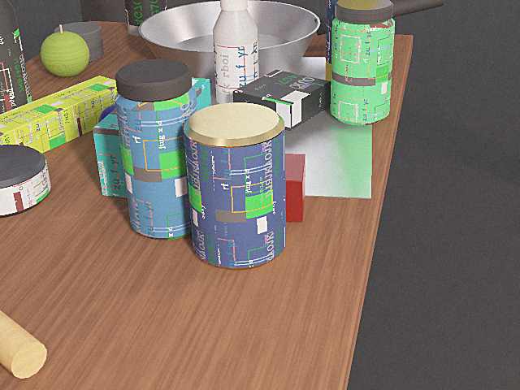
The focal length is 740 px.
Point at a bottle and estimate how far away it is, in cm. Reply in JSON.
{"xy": [234, 49], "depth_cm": 81.3}
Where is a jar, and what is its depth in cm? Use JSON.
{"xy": [155, 145], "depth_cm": 55.6}
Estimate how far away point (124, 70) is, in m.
0.563
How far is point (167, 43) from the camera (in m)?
1.032
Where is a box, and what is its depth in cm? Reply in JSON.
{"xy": [288, 96], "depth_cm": 78.9}
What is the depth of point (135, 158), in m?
0.567
